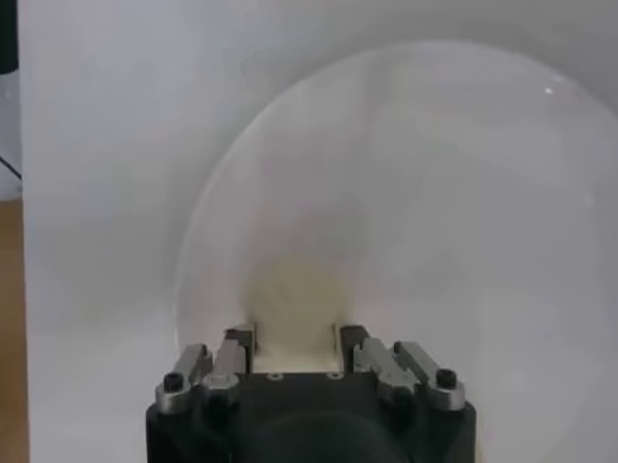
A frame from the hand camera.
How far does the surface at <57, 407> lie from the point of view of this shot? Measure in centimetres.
about 23.9 centimetres
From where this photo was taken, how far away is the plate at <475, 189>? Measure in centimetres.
about 26.7 centimetres
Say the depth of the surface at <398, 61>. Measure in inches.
about 9.7 inches
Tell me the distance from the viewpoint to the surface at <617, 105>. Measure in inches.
about 11.1 inches
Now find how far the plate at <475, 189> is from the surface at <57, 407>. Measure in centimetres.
about 28.8 centimetres
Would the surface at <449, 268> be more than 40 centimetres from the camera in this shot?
no
